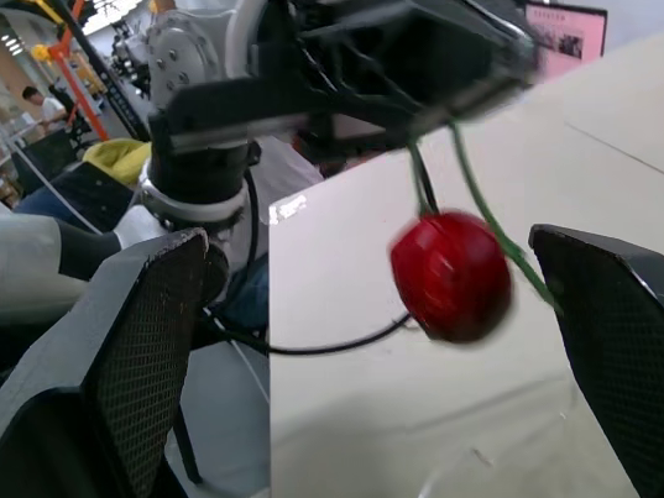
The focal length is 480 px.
Measure the width of the cherry from the image. (in cm) -> That'd be about 2.1 cm.
I want to know how far the cherry is from the camera. (in cm) -> I'd estimate 9.0 cm.
